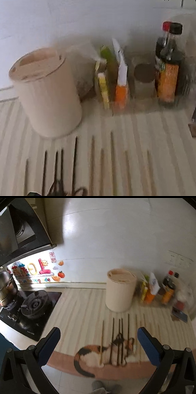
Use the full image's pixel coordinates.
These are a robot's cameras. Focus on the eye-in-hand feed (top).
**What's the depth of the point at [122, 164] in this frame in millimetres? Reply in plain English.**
The estimated depth of the point at [122, 164] from the camera is 454 millimetres.

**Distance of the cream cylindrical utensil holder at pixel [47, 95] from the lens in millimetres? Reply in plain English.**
In this image, the depth of the cream cylindrical utensil holder at pixel [47, 95] is roughly 441 millimetres.

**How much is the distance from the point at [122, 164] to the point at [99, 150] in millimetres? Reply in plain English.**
The point at [122, 164] and the point at [99, 150] are 69 millimetres apart.

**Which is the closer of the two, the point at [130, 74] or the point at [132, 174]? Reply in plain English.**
Comparing the point at [130, 74] and the point at [132, 174], the smaller distance from the camera belongs to the point at [132, 174].

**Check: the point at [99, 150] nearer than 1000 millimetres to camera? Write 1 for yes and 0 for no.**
1

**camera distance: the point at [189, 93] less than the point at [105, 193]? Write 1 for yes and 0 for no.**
0

